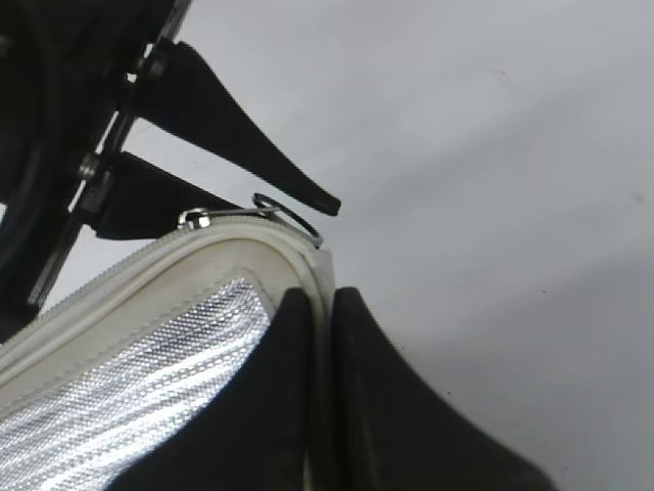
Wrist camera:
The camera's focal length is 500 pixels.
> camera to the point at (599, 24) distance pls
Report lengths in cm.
It's roughly 24.5 cm from the lens.
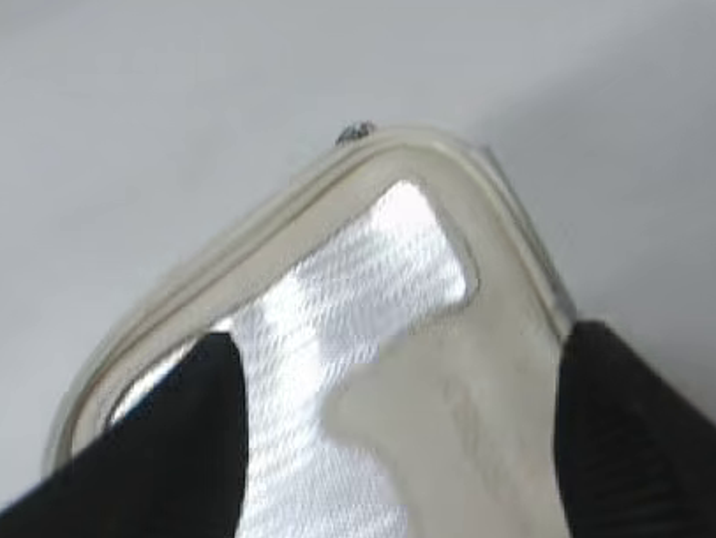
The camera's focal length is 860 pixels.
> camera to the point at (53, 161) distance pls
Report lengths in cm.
It's roughly 46.5 cm from the lens.
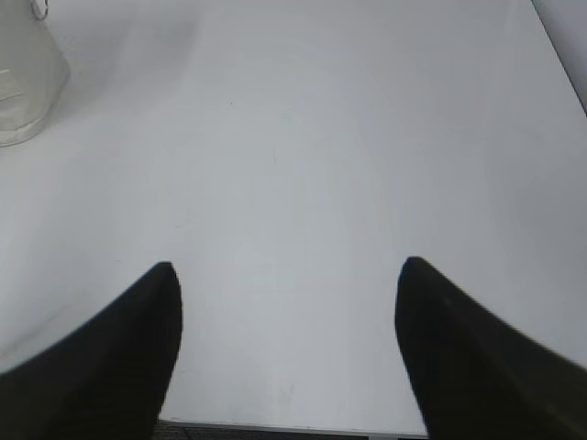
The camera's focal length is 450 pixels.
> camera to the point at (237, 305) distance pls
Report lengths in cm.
It's roughly 33.1 cm from the lens.
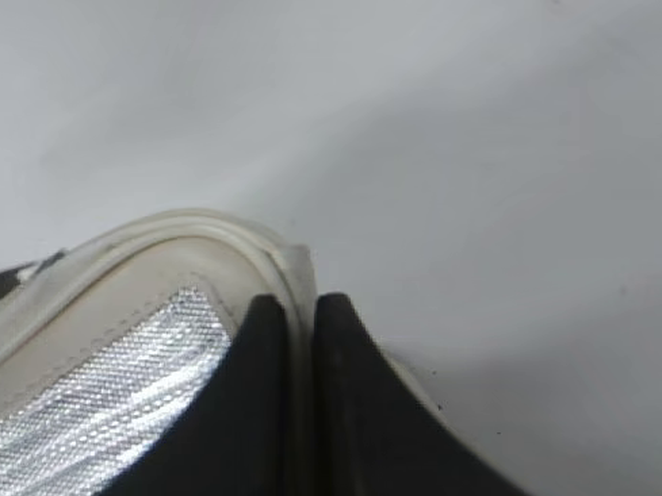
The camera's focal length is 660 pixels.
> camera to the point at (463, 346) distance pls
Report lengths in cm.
It's roughly 22.0 cm from the lens.
